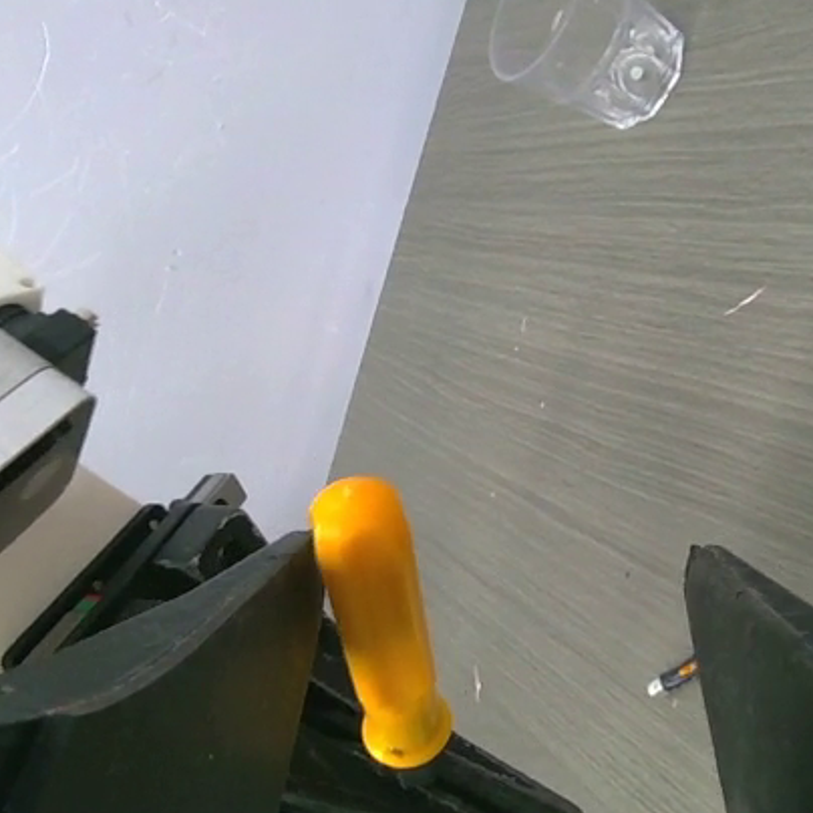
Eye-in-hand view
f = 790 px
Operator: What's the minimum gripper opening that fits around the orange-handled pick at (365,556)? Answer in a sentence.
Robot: It's about 1.5 cm across.
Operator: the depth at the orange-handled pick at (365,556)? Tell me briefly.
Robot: 12.4 cm from the camera.
